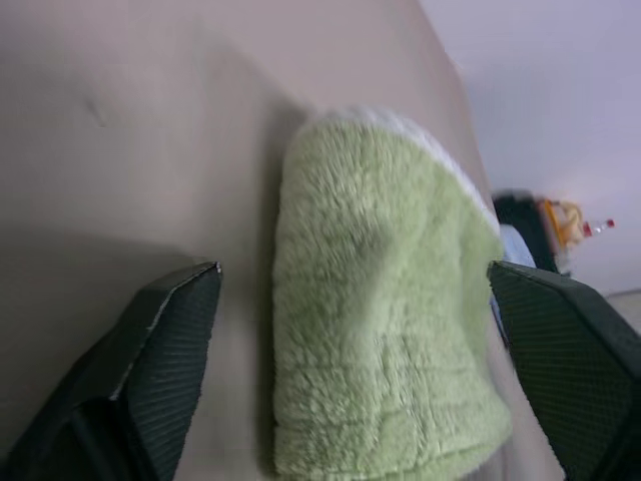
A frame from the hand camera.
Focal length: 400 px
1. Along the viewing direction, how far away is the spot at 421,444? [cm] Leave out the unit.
11.6
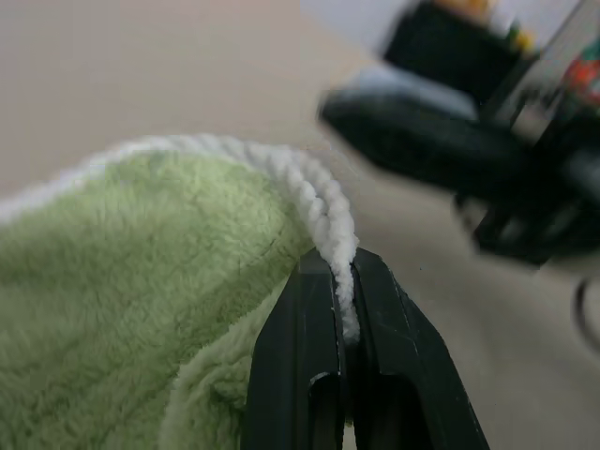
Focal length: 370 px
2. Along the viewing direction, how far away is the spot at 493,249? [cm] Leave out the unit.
13.5
